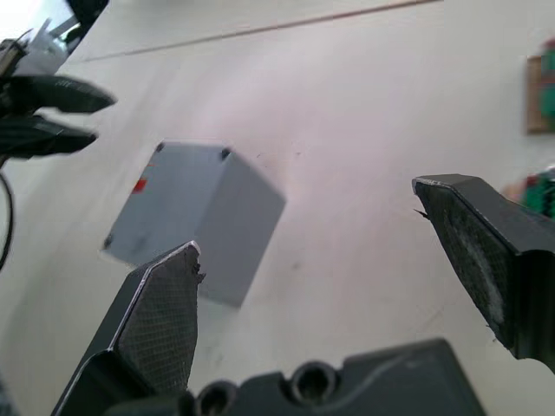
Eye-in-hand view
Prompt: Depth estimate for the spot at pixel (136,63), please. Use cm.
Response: I'd estimate 37.9 centimeters.

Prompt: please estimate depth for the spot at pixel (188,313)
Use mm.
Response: 89 millimeters.

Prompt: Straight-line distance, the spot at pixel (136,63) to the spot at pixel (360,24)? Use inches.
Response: Roughly 10.1 inches in a straight line.

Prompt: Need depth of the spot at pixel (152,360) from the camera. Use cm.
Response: Estimated at 7.0 centimeters.

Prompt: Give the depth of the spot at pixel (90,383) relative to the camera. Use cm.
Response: 6.0 centimeters.

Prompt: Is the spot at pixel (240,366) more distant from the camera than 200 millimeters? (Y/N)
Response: N.

